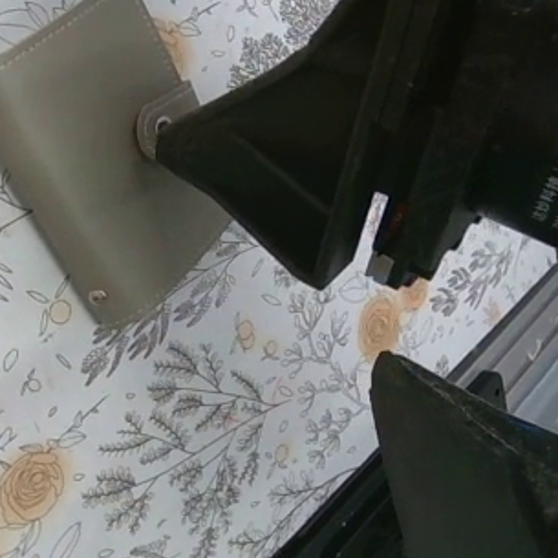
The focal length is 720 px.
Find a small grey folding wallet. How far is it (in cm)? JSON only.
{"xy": [66, 97], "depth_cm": 24.1}
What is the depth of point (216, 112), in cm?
21.4
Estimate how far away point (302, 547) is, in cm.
37.7
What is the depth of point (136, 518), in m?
0.298
